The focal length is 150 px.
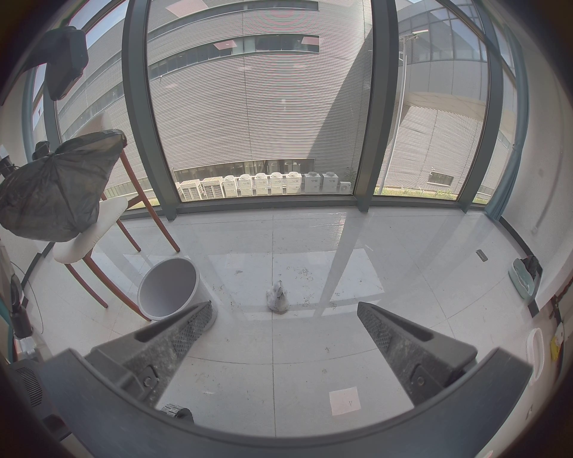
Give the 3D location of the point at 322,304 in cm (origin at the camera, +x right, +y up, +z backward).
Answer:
(15.1, -30.5, -58.8)

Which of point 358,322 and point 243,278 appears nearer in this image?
point 358,322

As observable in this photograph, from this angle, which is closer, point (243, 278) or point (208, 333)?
point (208, 333)

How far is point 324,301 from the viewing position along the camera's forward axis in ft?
1.96

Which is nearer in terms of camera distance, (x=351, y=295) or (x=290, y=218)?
(x=351, y=295)

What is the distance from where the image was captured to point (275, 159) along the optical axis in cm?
99.2

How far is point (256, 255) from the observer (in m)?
0.79

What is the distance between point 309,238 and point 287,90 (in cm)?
89.3

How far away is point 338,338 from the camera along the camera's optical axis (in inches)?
18.84

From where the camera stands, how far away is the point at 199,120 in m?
0.78

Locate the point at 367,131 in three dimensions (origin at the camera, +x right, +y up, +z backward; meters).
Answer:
(0.537, 0.648, -0.839)

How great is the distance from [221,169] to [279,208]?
0.51 metres

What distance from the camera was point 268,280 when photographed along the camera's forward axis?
0.68m

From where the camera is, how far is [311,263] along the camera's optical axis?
748 millimetres

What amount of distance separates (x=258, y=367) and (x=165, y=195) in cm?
117.5

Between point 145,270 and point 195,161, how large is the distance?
790 millimetres

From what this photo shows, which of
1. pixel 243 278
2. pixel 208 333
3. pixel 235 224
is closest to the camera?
pixel 208 333

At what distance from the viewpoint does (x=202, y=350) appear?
0.44 metres

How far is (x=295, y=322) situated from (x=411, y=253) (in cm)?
77.9

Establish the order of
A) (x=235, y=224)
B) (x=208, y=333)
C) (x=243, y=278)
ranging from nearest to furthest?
(x=208, y=333) → (x=243, y=278) → (x=235, y=224)

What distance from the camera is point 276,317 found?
21.77 inches

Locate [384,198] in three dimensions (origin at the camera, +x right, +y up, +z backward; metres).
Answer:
(0.816, 0.264, -1.138)

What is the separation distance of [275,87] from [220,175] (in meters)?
0.68
